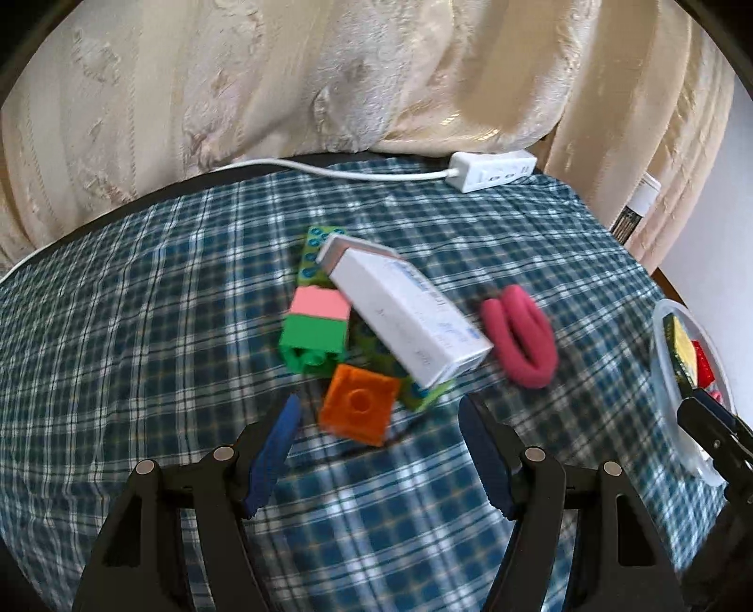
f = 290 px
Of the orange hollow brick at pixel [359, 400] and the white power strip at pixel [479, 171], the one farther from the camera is the white power strip.
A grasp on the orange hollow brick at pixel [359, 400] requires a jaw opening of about 3.1cm.
